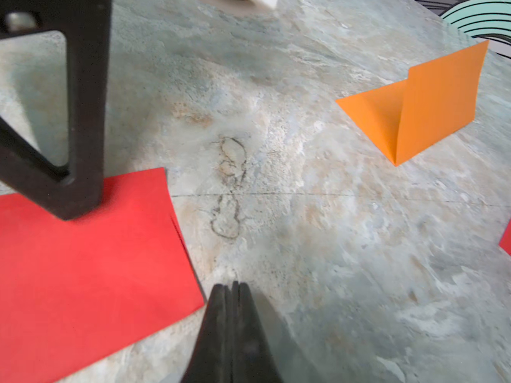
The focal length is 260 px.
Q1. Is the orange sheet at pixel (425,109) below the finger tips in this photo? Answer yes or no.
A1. No.

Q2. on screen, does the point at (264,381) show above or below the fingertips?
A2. Below.

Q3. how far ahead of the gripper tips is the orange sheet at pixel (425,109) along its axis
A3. 10.5 centimetres.

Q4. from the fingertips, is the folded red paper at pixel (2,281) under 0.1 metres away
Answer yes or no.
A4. Yes.

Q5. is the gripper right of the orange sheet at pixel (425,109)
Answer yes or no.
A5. No.

